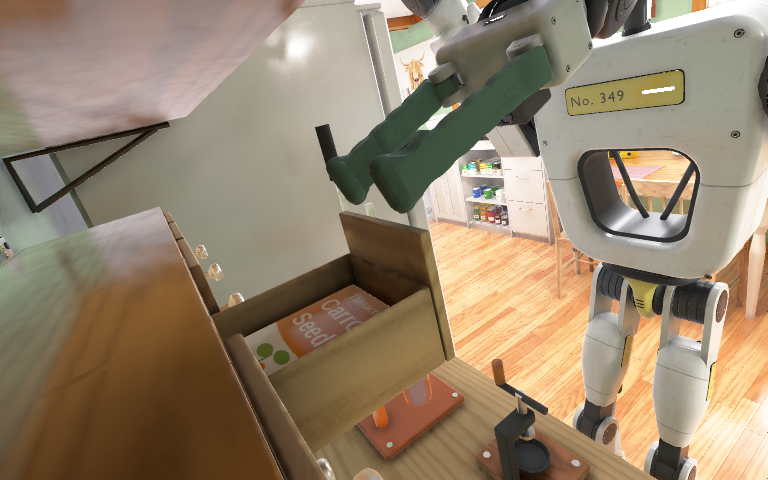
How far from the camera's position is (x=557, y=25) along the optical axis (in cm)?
22.3

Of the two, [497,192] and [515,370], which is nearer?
[515,370]

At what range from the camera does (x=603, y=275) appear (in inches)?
40.40

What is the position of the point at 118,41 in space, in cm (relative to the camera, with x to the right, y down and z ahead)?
(-11.4, -8.5, 16.2)

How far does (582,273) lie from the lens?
112.58 inches

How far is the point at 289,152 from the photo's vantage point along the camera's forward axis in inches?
30.38

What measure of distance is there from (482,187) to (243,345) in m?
4.150

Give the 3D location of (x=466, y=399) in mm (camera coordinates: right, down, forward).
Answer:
(179, 347, 822)

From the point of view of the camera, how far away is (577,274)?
2862mm

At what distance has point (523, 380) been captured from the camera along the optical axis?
6.661ft

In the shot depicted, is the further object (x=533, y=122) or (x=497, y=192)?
(x=497, y=192)

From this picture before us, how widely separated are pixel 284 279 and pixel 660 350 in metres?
0.919

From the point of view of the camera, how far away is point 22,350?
156mm

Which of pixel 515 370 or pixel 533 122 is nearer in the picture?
pixel 533 122

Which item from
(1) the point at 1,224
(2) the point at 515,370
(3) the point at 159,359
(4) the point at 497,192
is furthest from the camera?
(4) the point at 497,192

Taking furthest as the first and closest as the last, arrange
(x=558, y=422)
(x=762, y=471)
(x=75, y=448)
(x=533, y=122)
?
(x=762, y=471) > (x=533, y=122) > (x=558, y=422) > (x=75, y=448)

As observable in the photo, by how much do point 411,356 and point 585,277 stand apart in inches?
117.76

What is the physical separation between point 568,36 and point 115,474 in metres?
0.285

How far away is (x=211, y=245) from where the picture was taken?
2.370 ft

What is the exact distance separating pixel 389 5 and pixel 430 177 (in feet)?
13.403

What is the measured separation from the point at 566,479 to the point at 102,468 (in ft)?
2.324

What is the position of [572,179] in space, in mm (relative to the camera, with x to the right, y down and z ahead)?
(450, -144, 902)

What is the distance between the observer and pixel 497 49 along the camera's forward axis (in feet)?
0.818
